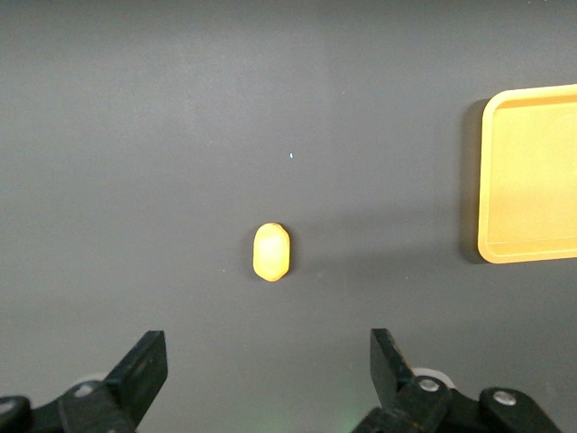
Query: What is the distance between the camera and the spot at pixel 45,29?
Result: Approx. 50.1 cm.
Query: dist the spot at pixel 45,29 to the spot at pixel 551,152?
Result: Approx. 77.9 cm.
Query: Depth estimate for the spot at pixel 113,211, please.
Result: Approx. 56.3 cm.
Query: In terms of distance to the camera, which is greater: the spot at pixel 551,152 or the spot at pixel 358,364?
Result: The spot at pixel 358,364.
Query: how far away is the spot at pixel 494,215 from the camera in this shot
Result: Approx. 56.0 cm.
